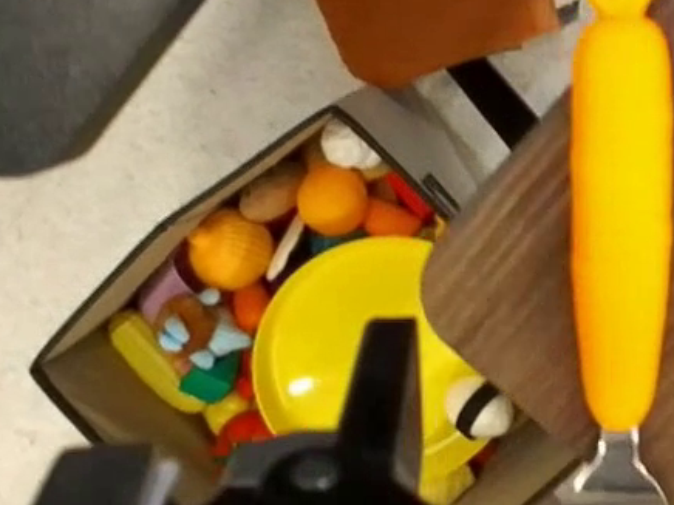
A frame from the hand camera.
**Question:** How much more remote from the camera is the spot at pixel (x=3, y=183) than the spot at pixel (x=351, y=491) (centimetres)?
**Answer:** 93.0 centimeters

